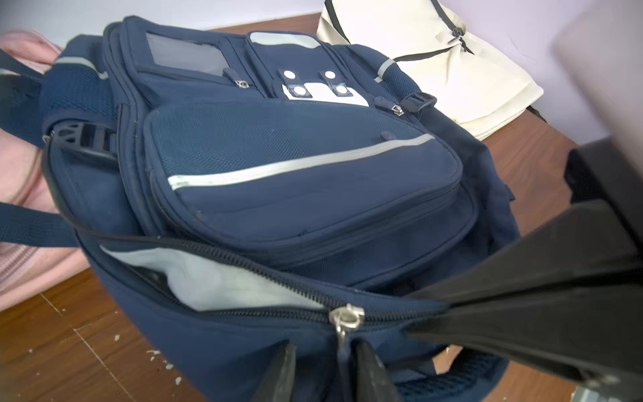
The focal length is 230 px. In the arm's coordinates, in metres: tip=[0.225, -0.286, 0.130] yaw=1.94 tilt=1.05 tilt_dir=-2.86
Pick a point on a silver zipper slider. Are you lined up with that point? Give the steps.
Silver zipper slider: at (346, 315)
Going straight down, the gripper lands at: (320, 334)
Error right in the image ≈ 0.007 m
Error up in the image ≈ 0.004 m
Image right, in the arm's axes = (cos(yaw), sin(yaw)) = (cos(1.94), sin(1.94)) = (-0.361, 0.933)
Image up, in the arm's axes = (-sin(yaw), cos(yaw)) = (-0.933, -0.361)
Move = error right × image right + error up × image up = 0.007 × (-0.361, 0.933) + 0.004 × (-0.933, -0.361) = (-0.006, 0.005) m
Goal = tip + move = (0.225, -0.286) + (-0.006, 0.005) = (0.219, -0.281) m
Length of the move = √((-0.006)² + 0.005²) = 0.008 m
Lined up (within 0.02 m)? 0.008 < 0.02, so yes
